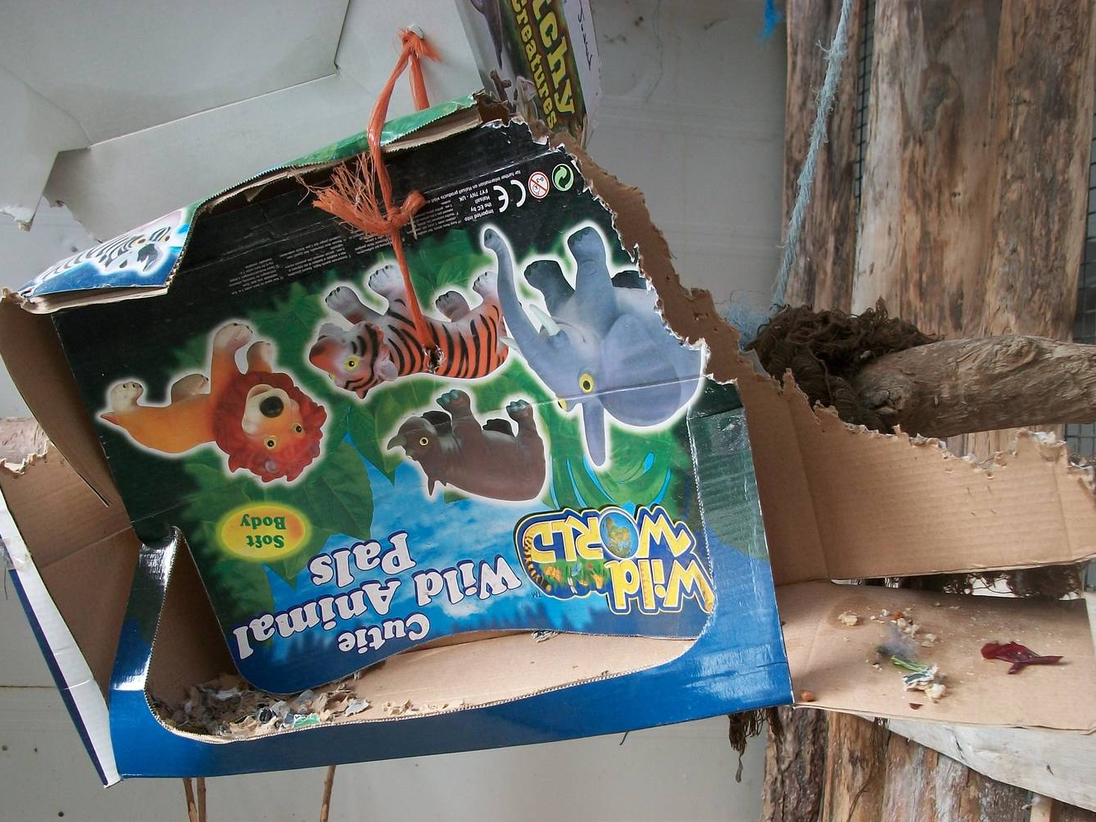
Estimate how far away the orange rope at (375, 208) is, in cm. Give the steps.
Endpoints: (423, 36), (419, 343)
Real span ≈ 20.9 cm
Span in the image = √((423 - 419)² + (343 - 36)²) = 307 px
Focal length ≈ 1220 px
Distance from the camera = focal length · real span / span in the image = 1220 · 20.9 / 307 = 83.1 cm
